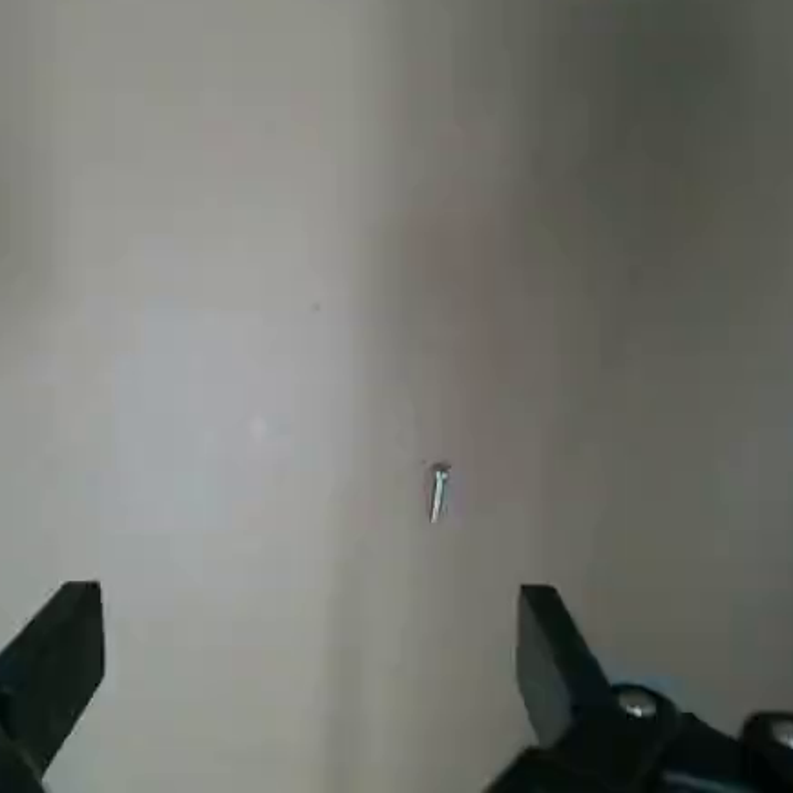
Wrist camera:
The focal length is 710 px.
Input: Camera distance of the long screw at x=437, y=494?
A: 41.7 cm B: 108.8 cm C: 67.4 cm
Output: A
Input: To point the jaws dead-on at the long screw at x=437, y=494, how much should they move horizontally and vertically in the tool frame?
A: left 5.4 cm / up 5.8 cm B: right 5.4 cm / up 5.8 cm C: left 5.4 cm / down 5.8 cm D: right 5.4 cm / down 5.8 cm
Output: D
